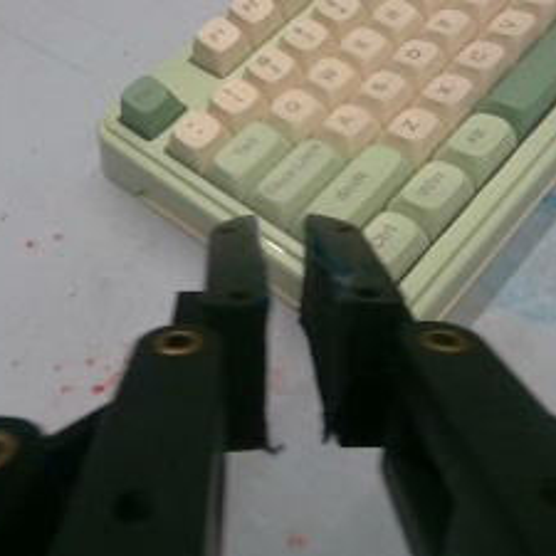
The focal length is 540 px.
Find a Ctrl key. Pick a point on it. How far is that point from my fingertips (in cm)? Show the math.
Where the fingertips would meet: pixel (276, 273), depth ≈ 10.8 cm
Ctrl key: pixel (396, 235), depth ≈ 15.2 cm
Ahead = object depth - fingertip depth = 15.2 - 10.8 = 4.4 cm
Right of the fingertips ≈ 3.6 cm
Down from the fingertips ≈ -1.3 cm
Distance = √(ahead² + right² + down²) = √(4.4² + 3.6² + (-1.3)²) = 5.8 cm
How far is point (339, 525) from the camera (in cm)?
14.4
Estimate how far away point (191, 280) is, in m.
0.195
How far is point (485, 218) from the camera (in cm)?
15.8
